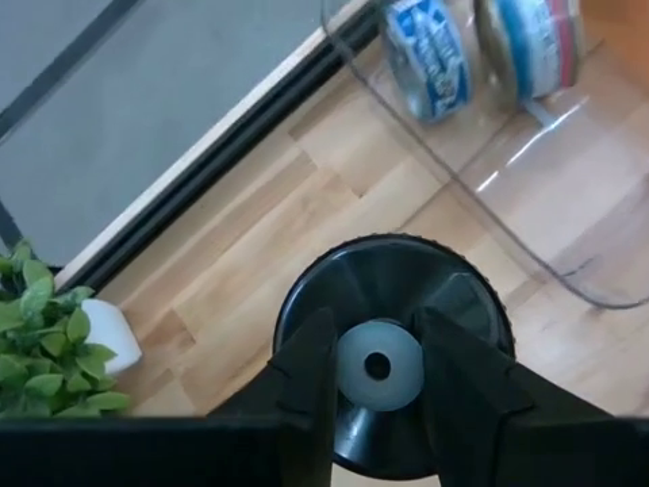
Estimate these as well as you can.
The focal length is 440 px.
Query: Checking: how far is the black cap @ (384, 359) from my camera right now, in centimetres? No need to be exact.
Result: That's 10 cm.
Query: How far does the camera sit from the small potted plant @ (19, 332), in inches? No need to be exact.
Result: About 11 in from the camera.
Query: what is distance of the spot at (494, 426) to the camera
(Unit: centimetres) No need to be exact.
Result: 6 cm or so.
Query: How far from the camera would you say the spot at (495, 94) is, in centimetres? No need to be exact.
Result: The camera is 34 cm from the spot at (495, 94).
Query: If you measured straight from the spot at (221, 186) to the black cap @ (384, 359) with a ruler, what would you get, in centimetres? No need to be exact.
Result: About 32 cm apart.
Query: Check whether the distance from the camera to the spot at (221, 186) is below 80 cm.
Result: Yes.
